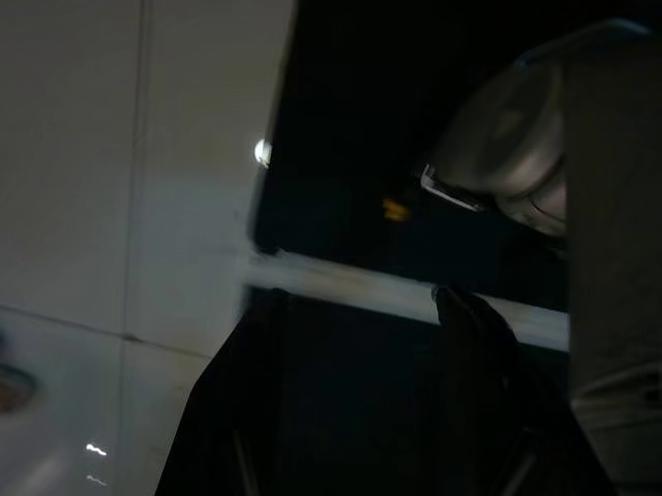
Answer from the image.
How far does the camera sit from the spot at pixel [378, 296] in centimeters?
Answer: 60.4 cm
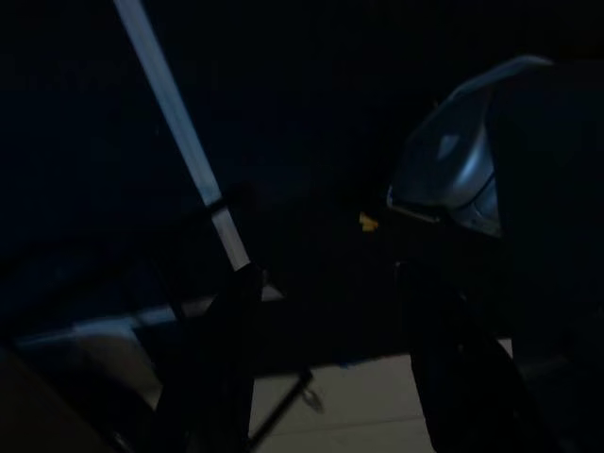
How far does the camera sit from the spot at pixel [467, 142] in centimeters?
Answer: 26.0 cm
